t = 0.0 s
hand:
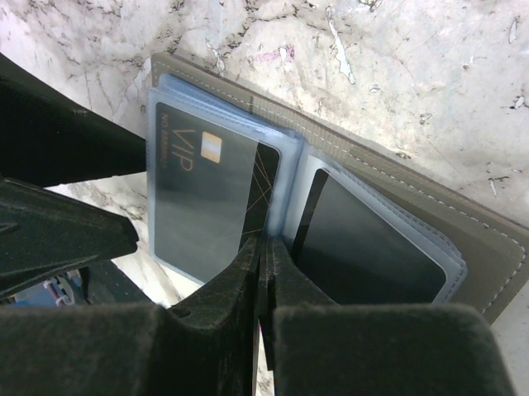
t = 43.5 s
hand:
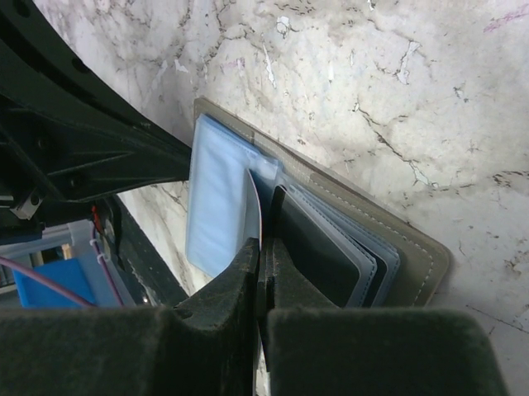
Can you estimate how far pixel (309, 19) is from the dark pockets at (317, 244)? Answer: 8.4 centimetres
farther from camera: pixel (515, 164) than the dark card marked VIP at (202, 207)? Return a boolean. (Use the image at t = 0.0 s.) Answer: False
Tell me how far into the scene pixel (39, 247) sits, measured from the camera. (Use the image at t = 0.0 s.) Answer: Roughly 12.3 centimetres from the viewpoint.
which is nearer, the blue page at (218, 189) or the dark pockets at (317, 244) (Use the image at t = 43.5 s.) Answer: Should be the dark pockets.
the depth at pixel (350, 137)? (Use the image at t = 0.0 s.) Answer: About 11.5 centimetres from the camera.
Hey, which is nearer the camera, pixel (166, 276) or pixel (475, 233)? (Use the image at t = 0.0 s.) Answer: Pixel (475, 233) is nearer.
